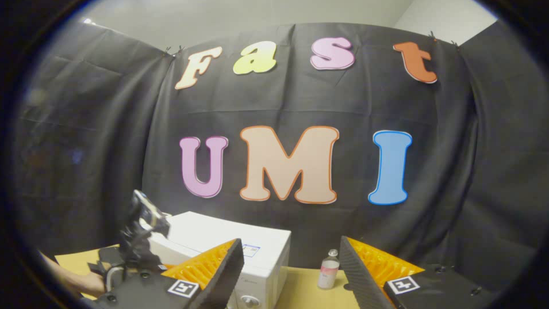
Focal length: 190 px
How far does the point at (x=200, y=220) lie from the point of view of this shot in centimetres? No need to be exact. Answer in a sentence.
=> The point at (x=200, y=220) has a depth from the camera of 57 cm.
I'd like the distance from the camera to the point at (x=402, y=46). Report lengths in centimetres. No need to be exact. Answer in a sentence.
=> The point at (x=402, y=46) has a depth from the camera of 54 cm.
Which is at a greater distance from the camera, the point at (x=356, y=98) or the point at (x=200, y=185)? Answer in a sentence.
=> Of the point at (x=356, y=98) and the point at (x=200, y=185), the camera is farther from the point at (x=200, y=185).
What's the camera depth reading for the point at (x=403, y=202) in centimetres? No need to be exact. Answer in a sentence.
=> The point at (x=403, y=202) appears at a camera distance of 52 cm.
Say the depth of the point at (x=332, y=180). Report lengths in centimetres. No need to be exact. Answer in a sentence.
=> The picture puts the point at (x=332, y=180) at a depth of 60 cm.
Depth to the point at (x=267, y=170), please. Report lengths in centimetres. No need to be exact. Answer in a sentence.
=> Looking through the camera, the point at (x=267, y=170) is about 66 cm away.
